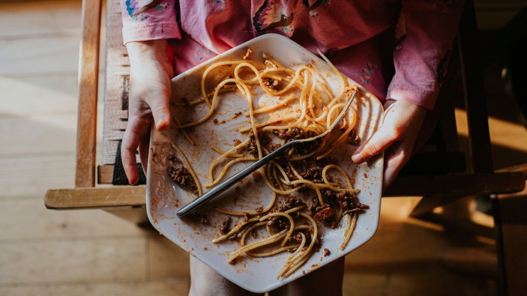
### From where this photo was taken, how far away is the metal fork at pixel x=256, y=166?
0.53 m

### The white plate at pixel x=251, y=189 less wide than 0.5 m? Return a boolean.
true

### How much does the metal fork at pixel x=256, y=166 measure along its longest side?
0.20 m

